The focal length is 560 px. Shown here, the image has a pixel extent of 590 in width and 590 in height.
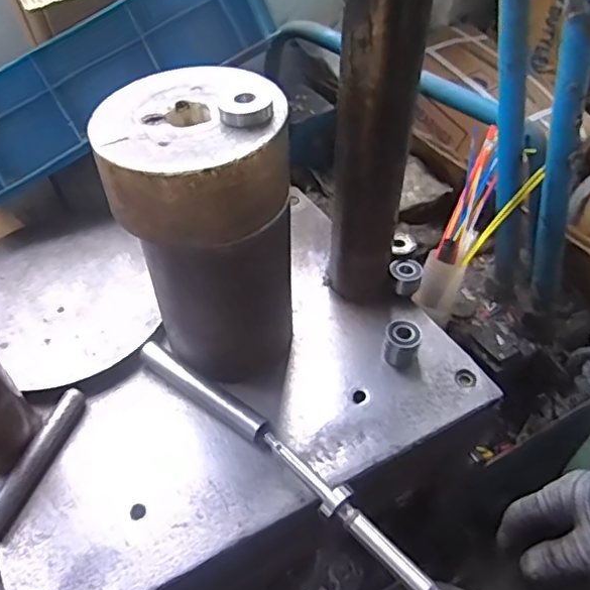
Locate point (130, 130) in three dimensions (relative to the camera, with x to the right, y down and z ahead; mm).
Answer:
(-121, -120, 400)

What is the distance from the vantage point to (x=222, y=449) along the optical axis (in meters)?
0.505

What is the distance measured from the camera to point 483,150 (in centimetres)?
65.2

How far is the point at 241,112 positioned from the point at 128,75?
33.0cm

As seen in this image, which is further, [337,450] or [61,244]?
[61,244]

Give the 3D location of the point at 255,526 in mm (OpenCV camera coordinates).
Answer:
(-34, 191, 462)

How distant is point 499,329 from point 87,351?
1.583ft

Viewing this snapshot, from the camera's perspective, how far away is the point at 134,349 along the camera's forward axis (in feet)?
1.832

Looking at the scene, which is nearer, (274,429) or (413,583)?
(413,583)

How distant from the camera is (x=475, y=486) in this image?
0.807 meters

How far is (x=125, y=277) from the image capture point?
2.012ft

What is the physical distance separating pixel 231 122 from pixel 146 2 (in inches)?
13.22

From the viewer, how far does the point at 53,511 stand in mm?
467

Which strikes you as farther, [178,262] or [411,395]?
[411,395]

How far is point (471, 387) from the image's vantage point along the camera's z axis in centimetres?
55.2

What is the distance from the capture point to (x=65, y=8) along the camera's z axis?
66.3 cm

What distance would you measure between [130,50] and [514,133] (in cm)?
43.5

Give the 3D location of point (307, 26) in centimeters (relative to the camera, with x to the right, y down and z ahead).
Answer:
(1.4, -36.5, 77.0)

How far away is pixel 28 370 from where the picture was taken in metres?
0.538

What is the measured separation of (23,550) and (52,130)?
456 millimetres

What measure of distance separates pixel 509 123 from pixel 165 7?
0.401 meters

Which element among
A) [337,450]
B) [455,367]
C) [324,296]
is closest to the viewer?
[337,450]

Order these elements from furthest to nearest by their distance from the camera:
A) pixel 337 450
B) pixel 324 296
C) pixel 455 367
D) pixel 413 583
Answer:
pixel 324 296 → pixel 455 367 → pixel 337 450 → pixel 413 583
